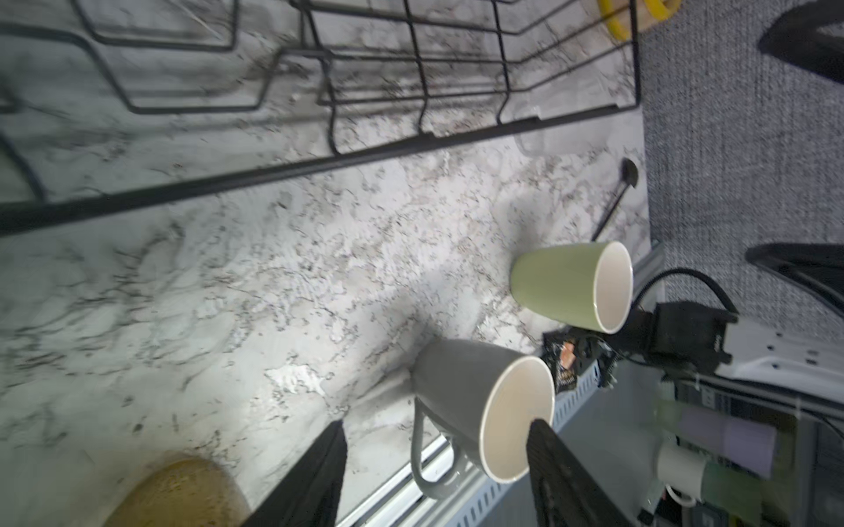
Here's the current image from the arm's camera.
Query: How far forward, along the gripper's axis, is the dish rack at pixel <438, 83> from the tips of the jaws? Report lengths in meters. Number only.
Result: 0.243
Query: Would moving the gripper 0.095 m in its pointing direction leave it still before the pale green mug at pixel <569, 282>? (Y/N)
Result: Y
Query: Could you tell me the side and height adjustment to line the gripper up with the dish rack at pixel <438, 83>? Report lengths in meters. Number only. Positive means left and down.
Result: [-0.006, -0.108]
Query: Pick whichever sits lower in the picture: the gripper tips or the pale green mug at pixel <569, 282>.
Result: the gripper tips
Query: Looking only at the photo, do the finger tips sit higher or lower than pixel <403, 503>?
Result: higher
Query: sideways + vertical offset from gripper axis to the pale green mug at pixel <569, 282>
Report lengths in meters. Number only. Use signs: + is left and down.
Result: [-0.129, 0.047]
